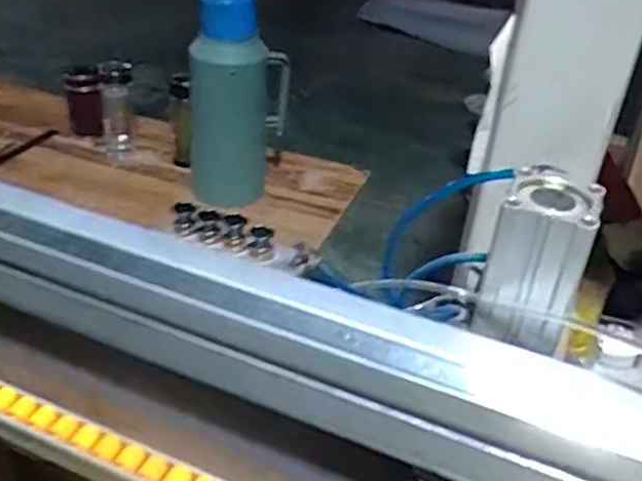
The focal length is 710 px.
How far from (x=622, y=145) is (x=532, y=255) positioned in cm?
234.5

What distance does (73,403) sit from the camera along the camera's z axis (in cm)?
75.6

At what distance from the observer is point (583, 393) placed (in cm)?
49.4

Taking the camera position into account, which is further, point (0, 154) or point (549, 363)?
point (0, 154)

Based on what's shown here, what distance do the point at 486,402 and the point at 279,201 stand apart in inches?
38.31

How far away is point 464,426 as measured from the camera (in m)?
0.508

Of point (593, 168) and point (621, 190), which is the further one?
point (621, 190)

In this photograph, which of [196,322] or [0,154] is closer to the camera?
[196,322]

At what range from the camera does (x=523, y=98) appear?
865 millimetres

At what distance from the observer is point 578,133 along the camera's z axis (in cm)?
84.9

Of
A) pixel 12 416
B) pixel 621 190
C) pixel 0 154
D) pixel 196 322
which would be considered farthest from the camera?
pixel 0 154

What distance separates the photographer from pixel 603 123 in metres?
0.838

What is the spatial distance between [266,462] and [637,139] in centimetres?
234.3

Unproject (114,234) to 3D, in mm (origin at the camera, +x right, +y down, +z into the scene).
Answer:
(-175, -5, 594)

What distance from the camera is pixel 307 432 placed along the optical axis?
1.955 feet

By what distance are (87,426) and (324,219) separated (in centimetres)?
73.4

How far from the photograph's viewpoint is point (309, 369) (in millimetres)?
538

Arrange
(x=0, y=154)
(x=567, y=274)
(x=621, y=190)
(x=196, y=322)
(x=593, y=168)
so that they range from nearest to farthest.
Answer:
(x=567, y=274), (x=196, y=322), (x=593, y=168), (x=621, y=190), (x=0, y=154)

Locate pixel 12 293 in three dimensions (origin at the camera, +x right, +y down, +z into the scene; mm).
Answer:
(-285, 49, 644)

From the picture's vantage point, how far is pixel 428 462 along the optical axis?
0.530m

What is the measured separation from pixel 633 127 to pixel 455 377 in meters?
2.369

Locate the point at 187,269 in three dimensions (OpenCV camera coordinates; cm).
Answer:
(-10.7, 2.3, 56.3)

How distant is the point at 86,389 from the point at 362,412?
0.339 meters
